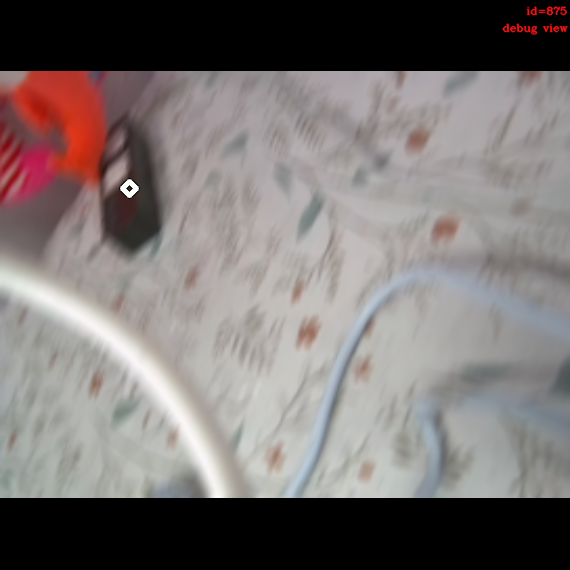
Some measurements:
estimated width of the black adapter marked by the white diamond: 59 mm
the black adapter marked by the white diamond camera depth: 406 mm
